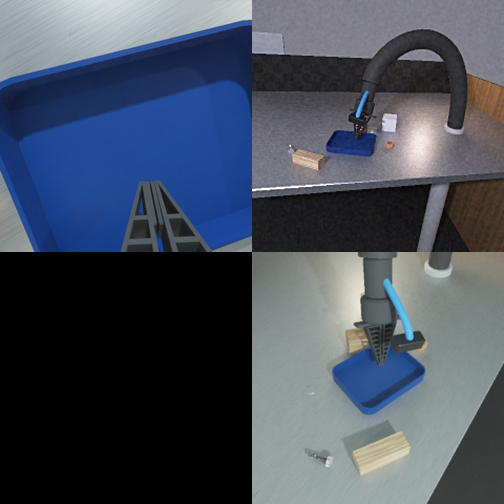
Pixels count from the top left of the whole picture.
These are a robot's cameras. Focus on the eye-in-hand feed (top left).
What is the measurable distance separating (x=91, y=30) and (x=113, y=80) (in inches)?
1.35

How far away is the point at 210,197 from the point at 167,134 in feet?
0.205

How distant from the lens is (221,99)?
12.0cm

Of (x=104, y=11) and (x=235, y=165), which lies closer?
(x=104, y=11)

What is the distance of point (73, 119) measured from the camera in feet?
0.357

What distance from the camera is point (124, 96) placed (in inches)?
4.37

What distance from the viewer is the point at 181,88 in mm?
115

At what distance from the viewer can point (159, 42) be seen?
90 millimetres

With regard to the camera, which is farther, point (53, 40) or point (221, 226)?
point (221, 226)

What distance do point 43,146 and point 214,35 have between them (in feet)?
0.418

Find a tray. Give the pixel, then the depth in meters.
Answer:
(132, 137), 0.115 meters

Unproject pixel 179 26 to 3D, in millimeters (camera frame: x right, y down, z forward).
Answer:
(36, -67, 113)

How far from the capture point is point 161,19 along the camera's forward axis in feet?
0.362

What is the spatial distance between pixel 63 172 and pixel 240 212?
14.0 centimetres

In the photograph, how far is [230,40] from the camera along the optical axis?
11.5 cm

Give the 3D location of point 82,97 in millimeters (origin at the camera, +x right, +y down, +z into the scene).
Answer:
(-28, -18, 108)

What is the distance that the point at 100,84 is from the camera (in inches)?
4.26
